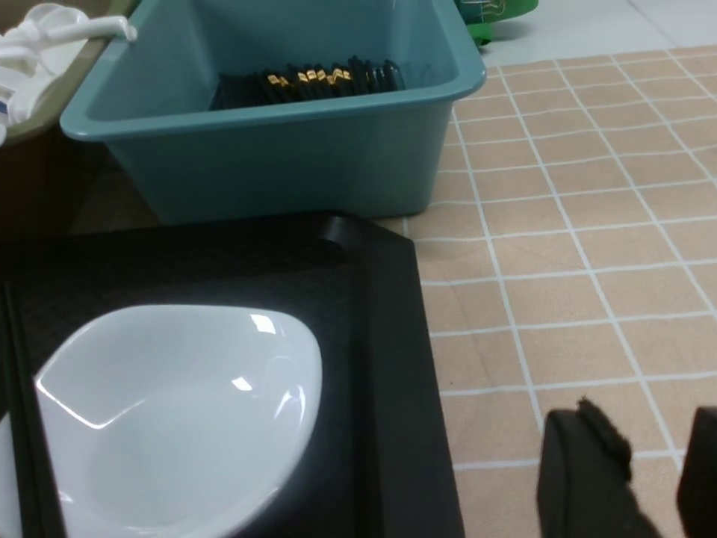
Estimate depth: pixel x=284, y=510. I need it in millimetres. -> It's roughly 87 millimetres from the lens.
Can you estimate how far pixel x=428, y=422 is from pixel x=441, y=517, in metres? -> I'd say 0.039 metres.
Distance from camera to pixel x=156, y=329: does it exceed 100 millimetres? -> Yes
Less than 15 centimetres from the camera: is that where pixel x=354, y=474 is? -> Yes
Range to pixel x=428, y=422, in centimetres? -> It's 24.3 centimetres away.
